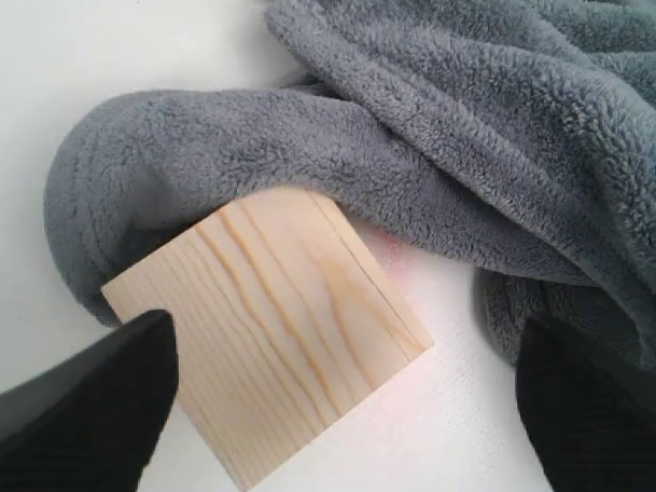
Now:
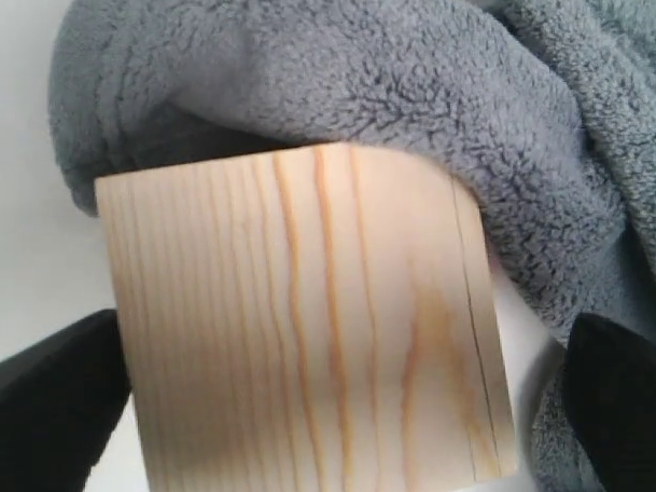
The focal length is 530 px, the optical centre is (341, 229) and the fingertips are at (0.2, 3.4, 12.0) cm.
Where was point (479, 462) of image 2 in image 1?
[404, 346]
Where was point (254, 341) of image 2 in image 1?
[234, 339]
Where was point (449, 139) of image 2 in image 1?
[285, 171]
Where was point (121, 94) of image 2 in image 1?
[97, 238]
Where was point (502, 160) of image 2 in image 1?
[321, 167]
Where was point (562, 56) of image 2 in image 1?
[349, 87]
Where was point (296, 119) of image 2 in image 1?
[201, 200]
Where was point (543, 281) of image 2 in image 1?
[398, 224]
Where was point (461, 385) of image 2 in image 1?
[370, 305]
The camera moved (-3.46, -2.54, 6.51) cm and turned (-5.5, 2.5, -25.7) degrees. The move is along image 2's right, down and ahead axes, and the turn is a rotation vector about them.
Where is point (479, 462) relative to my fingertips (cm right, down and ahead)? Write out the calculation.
Match in image 1: (404, 346)
Lens distortion: small
With the camera's turn undone = (404, 346) rotated by (5.5, -2.5, 25.7) degrees = (336, 305)
Disparity in y = 305 - 462 = -157 px
Pixels from centre = 305 - 229 = 76 px
Depth = (focal length * move down - pixels from centre * move ahead) / disparity = (530 * (-2.54) - 76 * 6.51) / (-157) = (-1346.2 - 494.76) / (-157) = -1840.96 / (-157) = 11.7 cm
Right of the camera = (x - centre x) * depth / focal length = (479 - 341) * 11.7 / 530 = 3.0 cm
Down from the camera = (y - centre y) * depth / focal length = (462 - 229) * 11.7 / 530 = 5.1 cm
From the fingertips = (right, down, depth) - fingertips = (3.0, 5.1, 11.7) - (0.2, 3.4, 12.0) = (2.8, 1.7, -0.3) cm
If I closed now, would that point be between the fingertips? maybe
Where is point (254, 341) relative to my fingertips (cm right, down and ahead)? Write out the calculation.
Match in image 1: (234, 339)
Lens distortion: small
With the camera's turn undone = (234, 339) rotated by (5.5, -2.5, 25.7) degrees = (186, 227)
Disparity in y = 227 - 341 = -114 px
Pixels from centre = 227 - 229 = -2 px
Depth = (focal length * move down - pixels from centre * move ahead) / disparity = (530 * (-2.54) - (-2) * 6.51) / (-114) = (-1346.2 - (-13.02)) / (-114) = -1333.18 / (-114) = 11.7 cm
Right of the camera = (x - centre x) * depth / focal length = (254 - 341) * 11.7 / 530 = -1.9 cm
Down from the camera = (y - centre y) * depth / focal length = (341 - 229) * 11.7 / 530 = 2.5 cm
From the fingertips = (right, down, depth) - fingertips = (-1.9, 2.5, 11.7) - (0.2, 3.4, 12.0) = (-2.1, -0.9, -0.3) cm
If I closed now, would that point be between the fingertips? maybe
